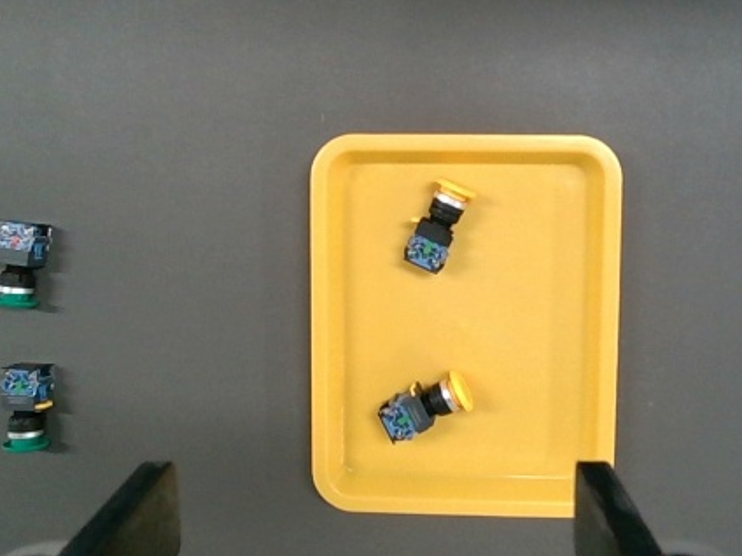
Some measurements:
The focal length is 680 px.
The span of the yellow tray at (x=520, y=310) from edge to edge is 10 in.
